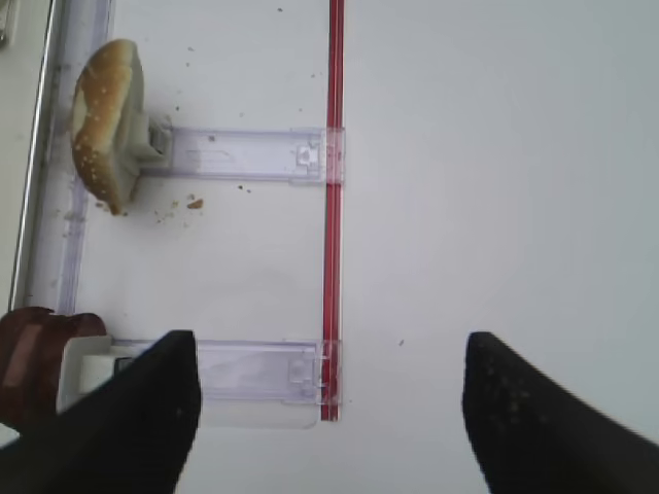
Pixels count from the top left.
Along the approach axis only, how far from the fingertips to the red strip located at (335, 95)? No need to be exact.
Roughly 26 centimeters.
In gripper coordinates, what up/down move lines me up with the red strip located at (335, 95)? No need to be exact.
3 centimeters up.
